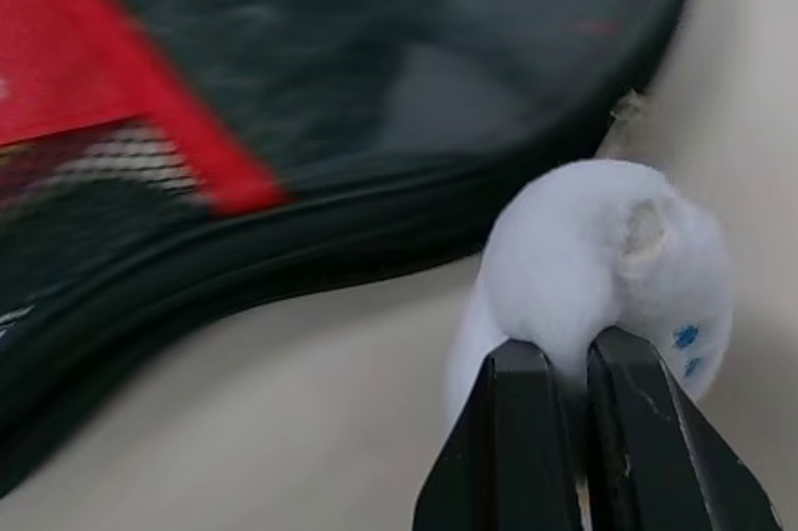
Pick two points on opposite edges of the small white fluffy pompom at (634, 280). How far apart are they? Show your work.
Actual span ≈ 3.7 cm
Edges: (469, 297), (731, 271)
Span in the image = √((731 - 469)² + (297 - 271)²) = 263 px
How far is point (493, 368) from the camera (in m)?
0.079
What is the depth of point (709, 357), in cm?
10.5
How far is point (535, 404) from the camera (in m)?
0.073
